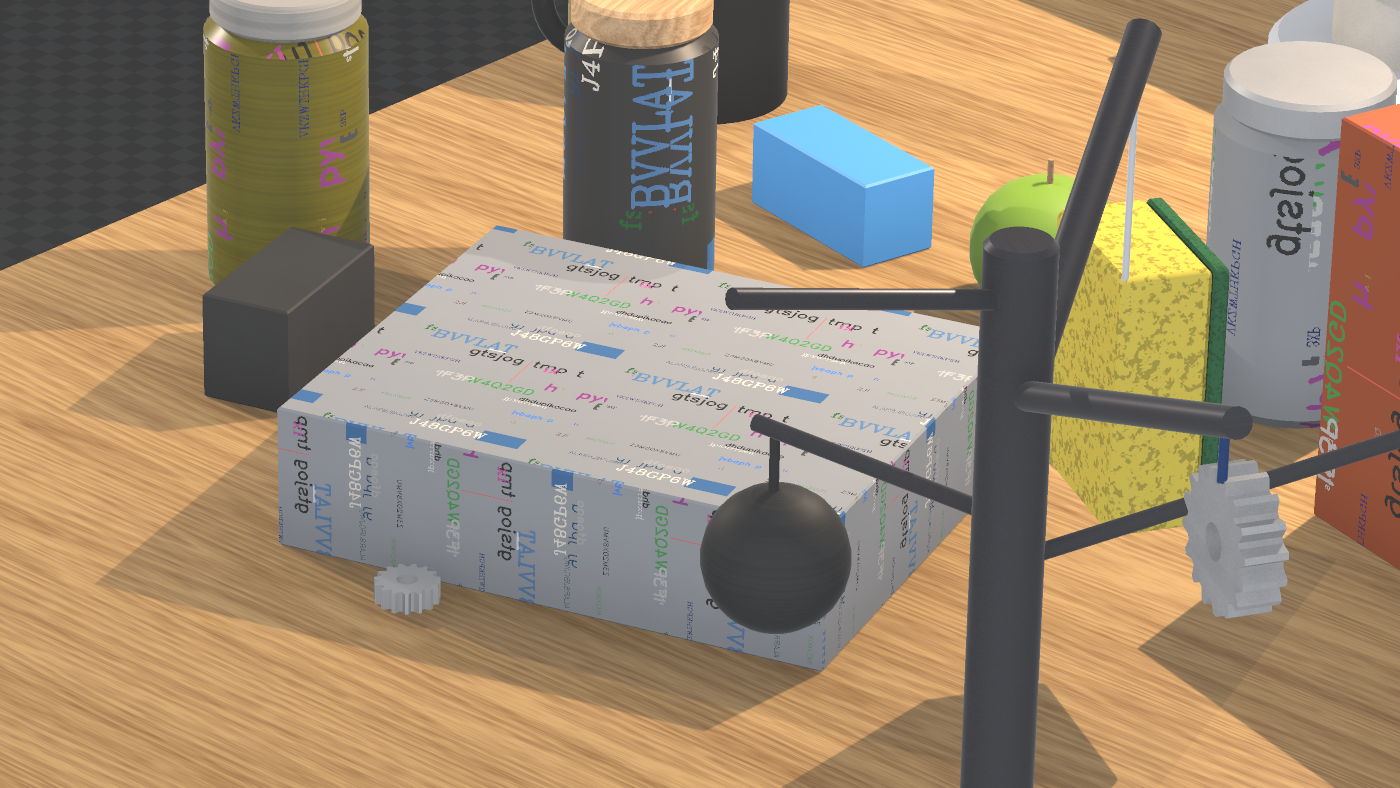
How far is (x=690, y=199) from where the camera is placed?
2.371 meters

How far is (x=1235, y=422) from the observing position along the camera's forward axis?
171.3 centimetres

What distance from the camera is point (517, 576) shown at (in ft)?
7.090

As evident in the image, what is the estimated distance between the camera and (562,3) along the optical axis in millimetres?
4494

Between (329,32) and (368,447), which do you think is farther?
(329,32)

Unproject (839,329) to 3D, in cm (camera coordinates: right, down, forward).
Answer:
(5.2, -2.4, 224.3)

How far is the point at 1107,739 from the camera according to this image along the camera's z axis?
2.082 metres

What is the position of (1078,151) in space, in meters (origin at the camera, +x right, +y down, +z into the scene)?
(0.160, -0.103, 2.535)

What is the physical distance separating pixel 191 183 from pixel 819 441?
7.493 ft

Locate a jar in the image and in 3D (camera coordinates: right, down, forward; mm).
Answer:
(641, 128), at (-23, -104, 2349)

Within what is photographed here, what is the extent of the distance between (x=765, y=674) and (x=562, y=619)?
8.2 cm

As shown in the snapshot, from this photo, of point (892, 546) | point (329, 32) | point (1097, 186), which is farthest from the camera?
point (329, 32)

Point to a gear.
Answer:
(407,589)

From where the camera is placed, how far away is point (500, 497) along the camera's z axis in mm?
2150

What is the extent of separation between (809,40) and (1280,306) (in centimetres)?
42.1

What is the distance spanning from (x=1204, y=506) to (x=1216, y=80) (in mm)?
880

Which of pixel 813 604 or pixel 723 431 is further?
pixel 723 431

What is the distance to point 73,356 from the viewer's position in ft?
7.678

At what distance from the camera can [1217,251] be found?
2.286 metres
